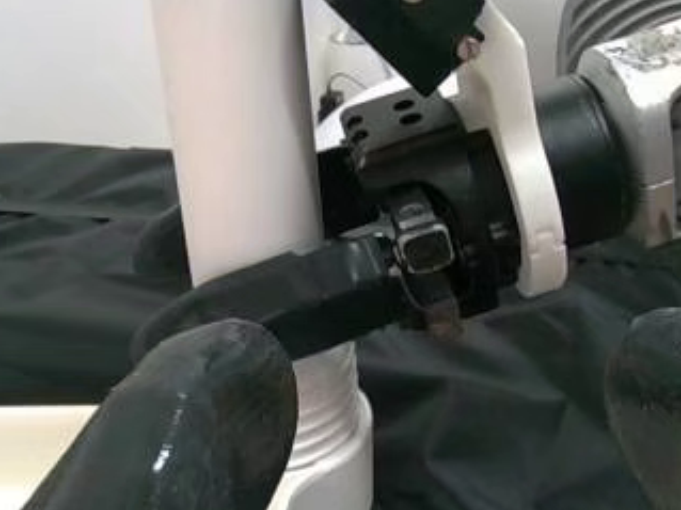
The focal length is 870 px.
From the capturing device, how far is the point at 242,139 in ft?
0.776

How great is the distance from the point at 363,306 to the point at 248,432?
0.140m

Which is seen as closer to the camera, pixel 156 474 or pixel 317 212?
pixel 156 474

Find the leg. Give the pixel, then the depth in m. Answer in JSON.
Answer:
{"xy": [227, 28], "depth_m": 0.226}

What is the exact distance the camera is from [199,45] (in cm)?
22.9

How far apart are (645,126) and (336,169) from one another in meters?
0.089

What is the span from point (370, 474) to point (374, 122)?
0.352ft

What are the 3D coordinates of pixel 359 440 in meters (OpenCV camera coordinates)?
(0.006, 0.056, 0.257)

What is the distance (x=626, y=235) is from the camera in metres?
0.263

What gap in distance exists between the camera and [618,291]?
395 mm

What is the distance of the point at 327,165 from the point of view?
0.262 metres

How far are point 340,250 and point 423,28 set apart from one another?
6.0 centimetres

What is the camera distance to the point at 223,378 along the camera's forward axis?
8.5 cm

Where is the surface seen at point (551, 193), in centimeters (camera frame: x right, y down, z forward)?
(5.6, -1.6, 22.8)

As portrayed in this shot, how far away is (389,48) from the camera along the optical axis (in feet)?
0.701

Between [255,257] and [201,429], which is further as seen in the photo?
[255,257]

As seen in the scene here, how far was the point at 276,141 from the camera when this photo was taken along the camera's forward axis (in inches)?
9.44
